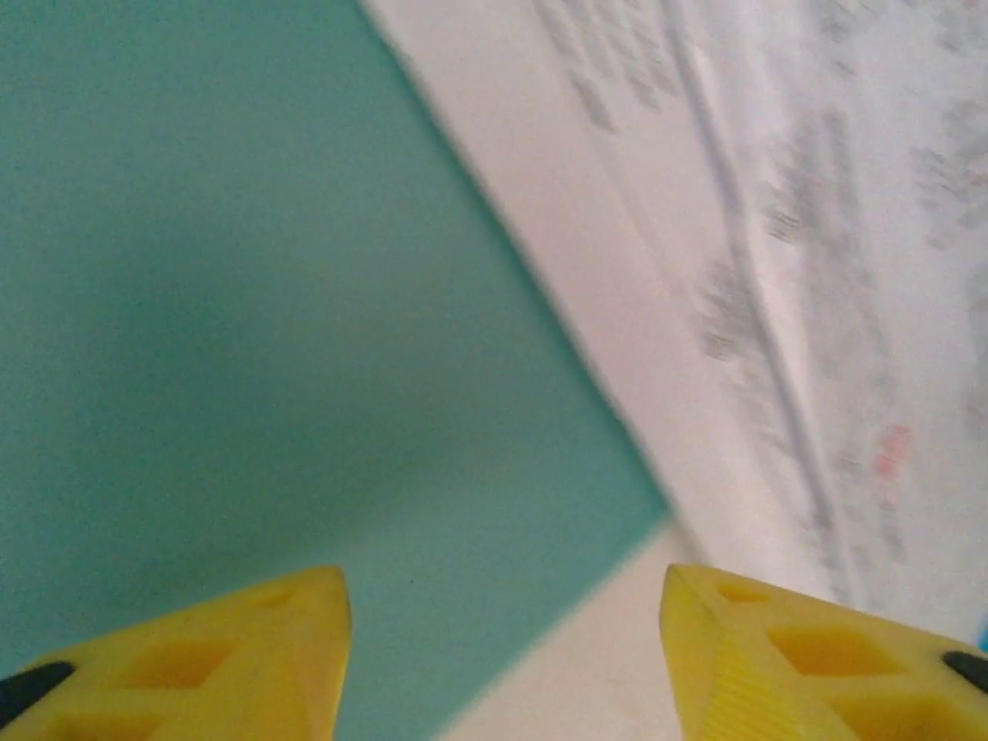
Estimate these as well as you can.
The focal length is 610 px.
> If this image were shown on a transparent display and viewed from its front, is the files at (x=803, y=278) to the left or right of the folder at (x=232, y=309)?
Right
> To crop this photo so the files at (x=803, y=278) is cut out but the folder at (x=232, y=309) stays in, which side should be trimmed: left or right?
Right
